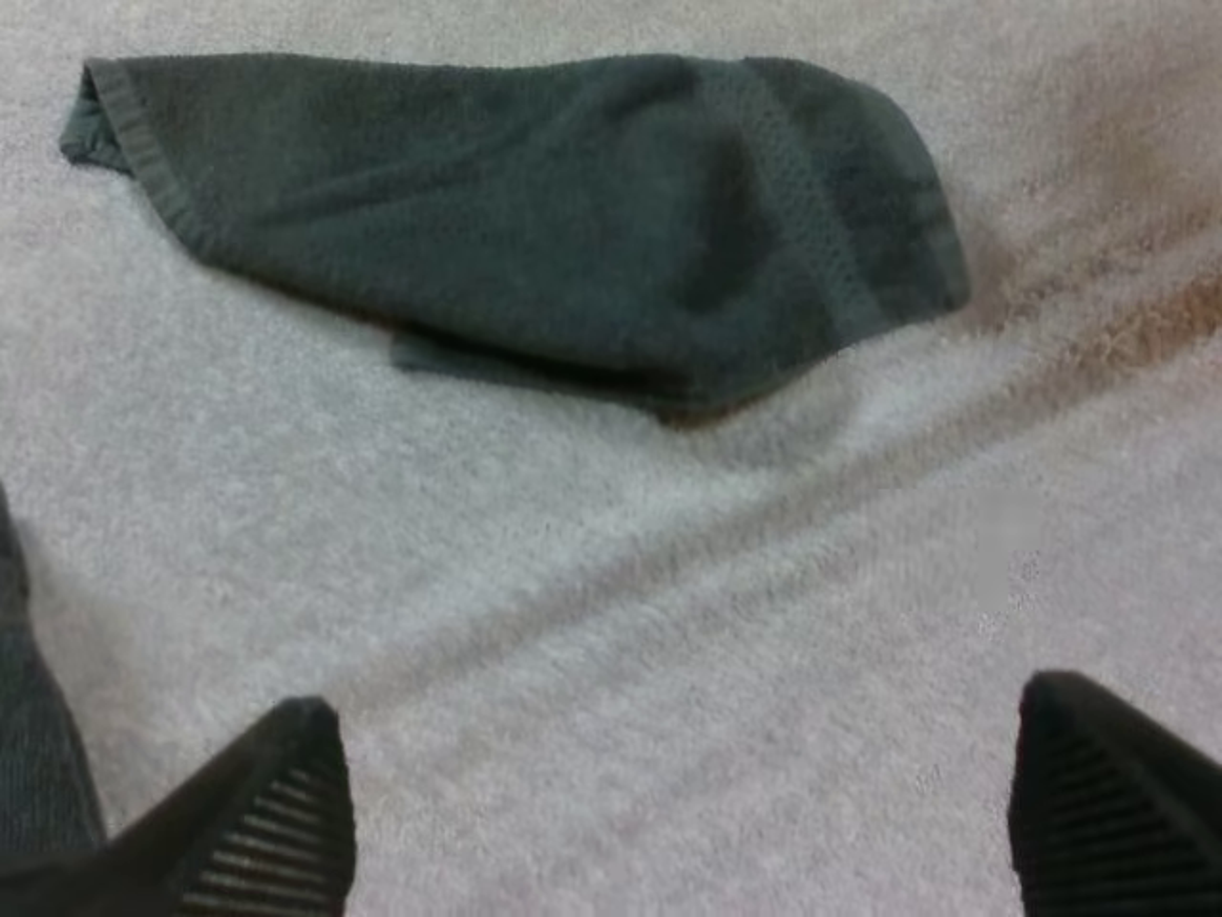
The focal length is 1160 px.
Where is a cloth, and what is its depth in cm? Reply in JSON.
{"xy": [659, 234], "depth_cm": 44.1}
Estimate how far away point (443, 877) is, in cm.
34.6
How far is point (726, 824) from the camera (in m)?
0.364
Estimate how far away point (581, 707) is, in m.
0.373
